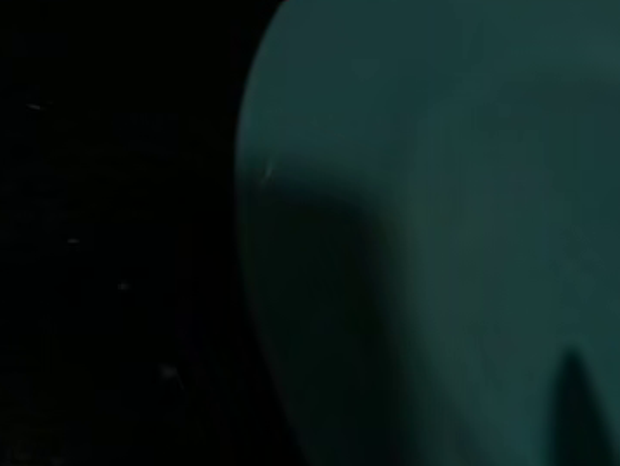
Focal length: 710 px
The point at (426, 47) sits 156 mm from the camera.
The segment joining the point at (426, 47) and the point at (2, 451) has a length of 112 mm.
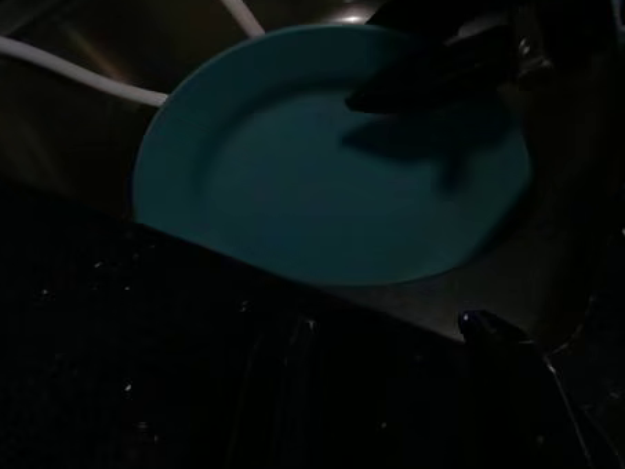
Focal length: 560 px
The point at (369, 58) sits 256 mm from the camera.
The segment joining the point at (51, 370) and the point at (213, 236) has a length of 104 mm.
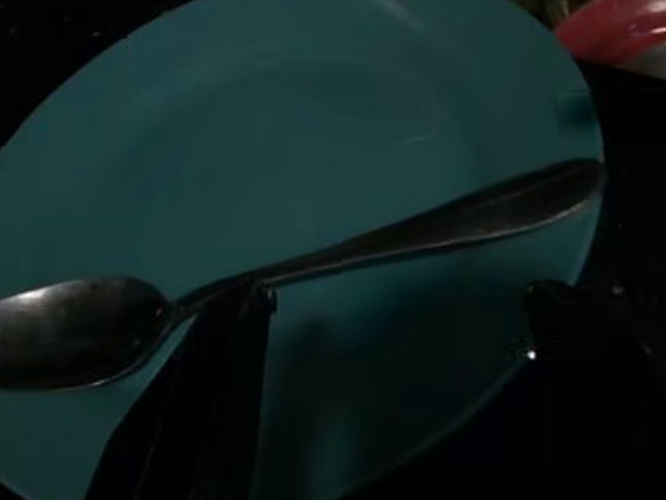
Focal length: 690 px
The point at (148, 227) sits 242 mm from the camera.
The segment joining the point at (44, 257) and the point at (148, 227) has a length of 39 mm.
